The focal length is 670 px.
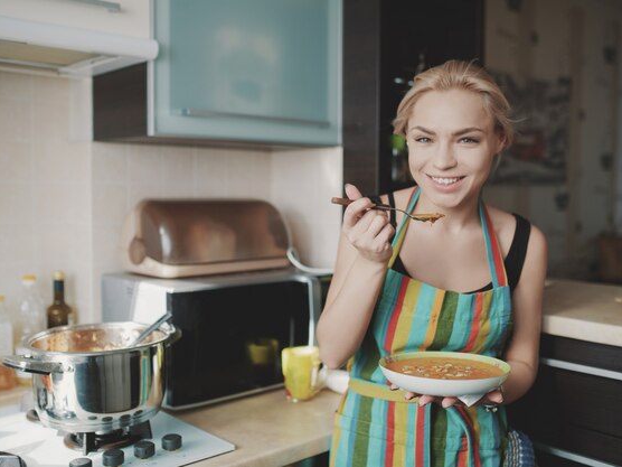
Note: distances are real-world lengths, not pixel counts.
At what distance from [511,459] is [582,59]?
3.39m

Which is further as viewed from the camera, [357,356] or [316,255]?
[316,255]

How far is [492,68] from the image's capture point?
322 cm

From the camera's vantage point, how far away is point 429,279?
4.55ft

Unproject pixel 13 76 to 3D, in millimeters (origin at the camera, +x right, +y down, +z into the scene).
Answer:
(-773, -408, 1747)

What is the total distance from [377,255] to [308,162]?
98 cm

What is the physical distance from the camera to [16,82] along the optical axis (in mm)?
1752

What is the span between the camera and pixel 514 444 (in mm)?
1395

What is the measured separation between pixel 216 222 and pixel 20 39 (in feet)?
2.36

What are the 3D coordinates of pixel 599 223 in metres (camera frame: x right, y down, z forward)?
(1.93, -0.07, 4.50)

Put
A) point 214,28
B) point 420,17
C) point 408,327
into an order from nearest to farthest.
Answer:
point 408,327
point 214,28
point 420,17

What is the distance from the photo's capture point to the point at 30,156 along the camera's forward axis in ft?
5.86

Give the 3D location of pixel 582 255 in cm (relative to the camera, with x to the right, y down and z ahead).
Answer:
(173, 14, 429)

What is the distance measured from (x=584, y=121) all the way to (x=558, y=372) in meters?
3.08

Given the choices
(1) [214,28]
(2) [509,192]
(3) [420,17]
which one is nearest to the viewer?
(1) [214,28]

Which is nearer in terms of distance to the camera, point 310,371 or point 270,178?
point 310,371

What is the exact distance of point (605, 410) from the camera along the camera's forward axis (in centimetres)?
148

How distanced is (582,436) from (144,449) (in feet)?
3.15

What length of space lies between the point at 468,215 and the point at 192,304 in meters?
0.67

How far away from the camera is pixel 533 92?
141 inches

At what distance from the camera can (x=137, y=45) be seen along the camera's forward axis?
149cm

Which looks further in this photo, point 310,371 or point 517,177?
point 517,177

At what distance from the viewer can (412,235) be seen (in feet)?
4.66
